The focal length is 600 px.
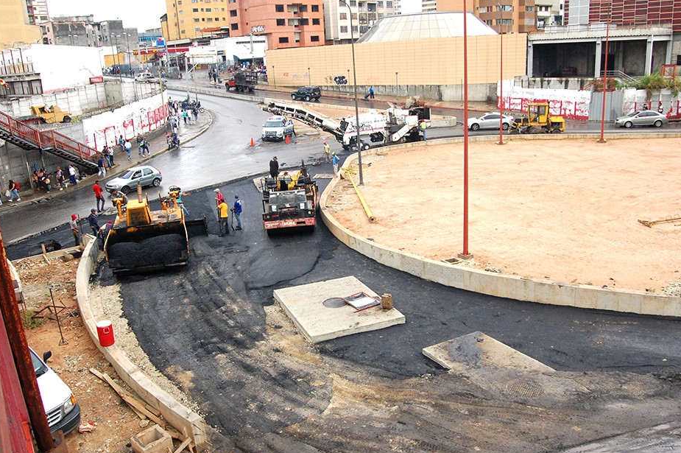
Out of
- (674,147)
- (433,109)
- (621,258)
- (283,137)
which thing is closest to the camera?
(621,258)

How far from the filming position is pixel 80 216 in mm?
29211

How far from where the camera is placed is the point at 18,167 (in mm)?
34617

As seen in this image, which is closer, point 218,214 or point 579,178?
point 218,214

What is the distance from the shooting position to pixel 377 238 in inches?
875

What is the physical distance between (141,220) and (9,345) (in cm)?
1358

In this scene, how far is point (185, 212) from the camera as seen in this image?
27754mm

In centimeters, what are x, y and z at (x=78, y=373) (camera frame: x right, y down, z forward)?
(-612, 342, 1404)

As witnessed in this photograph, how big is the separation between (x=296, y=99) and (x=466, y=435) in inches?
2445

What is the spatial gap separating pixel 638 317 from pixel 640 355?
85.5 inches

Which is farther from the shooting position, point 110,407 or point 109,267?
point 109,267

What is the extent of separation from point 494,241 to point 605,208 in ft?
21.9

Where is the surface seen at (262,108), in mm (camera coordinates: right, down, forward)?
(-8612, -13001, 66369)

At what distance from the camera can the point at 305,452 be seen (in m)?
10.5

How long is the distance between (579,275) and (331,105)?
49415 millimetres

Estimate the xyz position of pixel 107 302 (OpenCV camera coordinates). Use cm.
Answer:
(-704, 229, 1819)

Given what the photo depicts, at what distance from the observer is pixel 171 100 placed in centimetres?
7332

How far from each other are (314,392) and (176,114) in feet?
185

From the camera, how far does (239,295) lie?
18.3m

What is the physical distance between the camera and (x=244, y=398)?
12.4m

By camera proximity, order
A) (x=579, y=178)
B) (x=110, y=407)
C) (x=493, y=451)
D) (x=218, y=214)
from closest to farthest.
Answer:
(x=493, y=451) < (x=110, y=407) < (x=218, y=214) < (x=579, y=178)

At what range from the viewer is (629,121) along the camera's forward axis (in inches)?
1789

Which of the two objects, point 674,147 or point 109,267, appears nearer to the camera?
point 109,267
